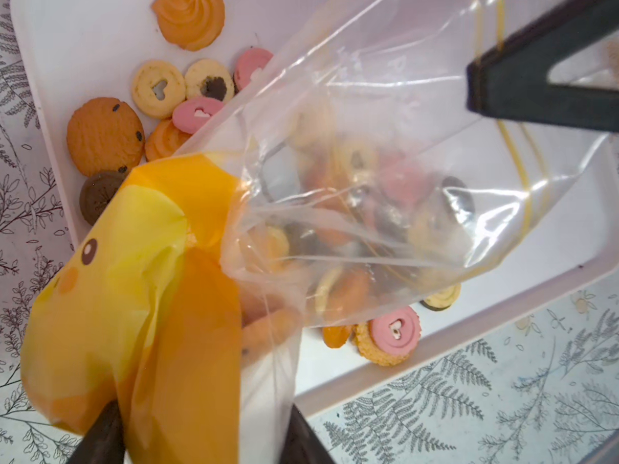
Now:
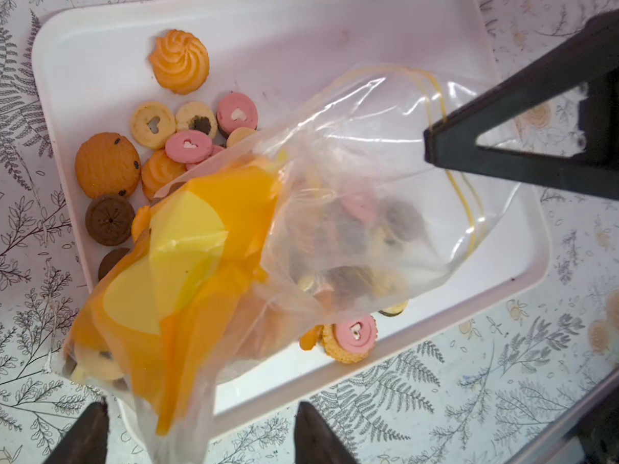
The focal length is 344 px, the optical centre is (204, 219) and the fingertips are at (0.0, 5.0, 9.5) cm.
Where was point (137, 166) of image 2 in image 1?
[140, 138]
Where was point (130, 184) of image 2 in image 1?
[132, 159]
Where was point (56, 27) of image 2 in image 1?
out of view
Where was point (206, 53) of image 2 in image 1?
out of view
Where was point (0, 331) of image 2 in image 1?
out of view
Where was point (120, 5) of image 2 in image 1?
out of view
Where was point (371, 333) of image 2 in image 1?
[414, 332]
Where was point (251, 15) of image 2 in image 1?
out of view
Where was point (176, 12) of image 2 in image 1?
out of view
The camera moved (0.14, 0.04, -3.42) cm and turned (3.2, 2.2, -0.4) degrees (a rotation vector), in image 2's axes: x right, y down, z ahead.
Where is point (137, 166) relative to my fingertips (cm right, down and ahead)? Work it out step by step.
Match in image 1: (140, 138)
Lens distortion: small, but non-square pixels can throw off triangulation
Depth ≈ 22.3 cm
Right of the camera = (x − centre x) × depth ÷ focal length = (137 − 204) × 22.3 ÷ 344 = -4.3 cm
Down from the camera = (y − centre y) × depth ÷ focal length = (166 − 219) × 22.3 ÷ 344 = -3.4 cm
Offset = (right, down, depth) − fingertips = (-4.3, -3.4, 22.3) − (0.0, 5.0, 9.5) = (-4.3, -8.4, 12.8) cm
Between the fingers? no
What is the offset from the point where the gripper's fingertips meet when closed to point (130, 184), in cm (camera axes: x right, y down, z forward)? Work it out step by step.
Match in image 1: (132, 159)
Lens distortion: small
Corrected for the turn = (132, 159) rotated by (-3.2, -2.2, 0.4) degrees = (119, 178)
Disparity in x = 119 − 130 = -11 px
Pixels from centre = 119 − 204 = -85 px
Depth = (focal length × move right − pixels from centre × move ahead) ÷ disparity = (344 × 0.14 − (-85) × (-3.42)) ÷ (-11) = (48.16 − 290.7) ÷ (-11) = -242.54 ÷ (-11) = 22.0 cm
Right of the camera ≈ -4.7 cm
Down from the camera ≈ -2.1 cm
Offset = (right, down, depth) − fingertips = (-4.7, -2.1, 22.0) − (0.0, 5.0, 9.5) = (-4.7, -7.1, 12.5) cm
Between the fingers? no
